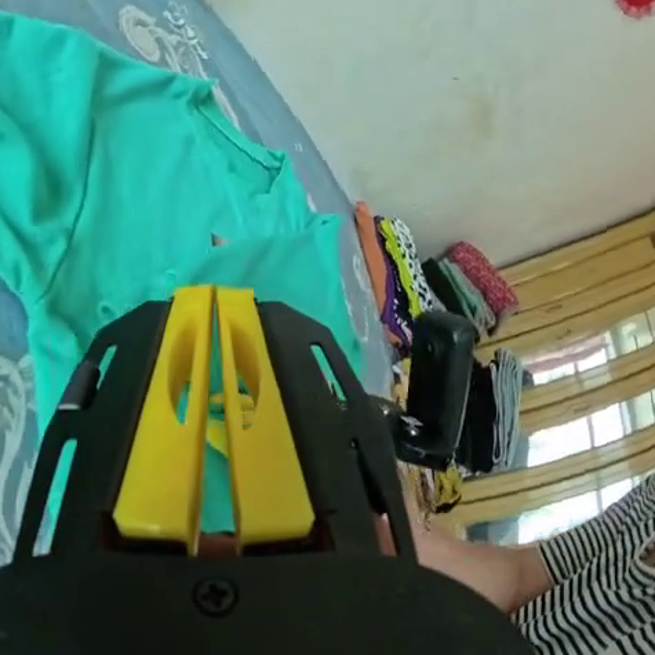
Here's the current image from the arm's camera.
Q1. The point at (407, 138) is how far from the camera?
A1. 155.8 cm

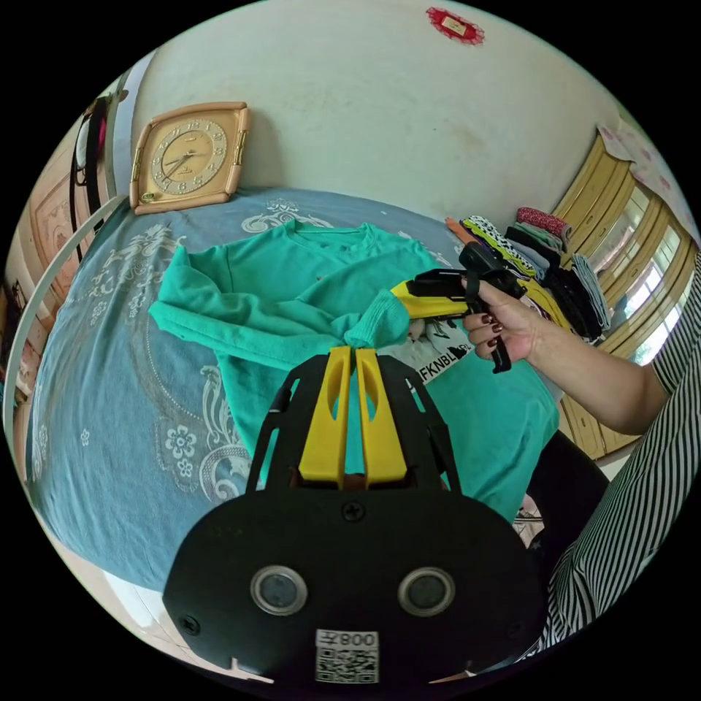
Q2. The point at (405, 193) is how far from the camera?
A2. 109.8 cm

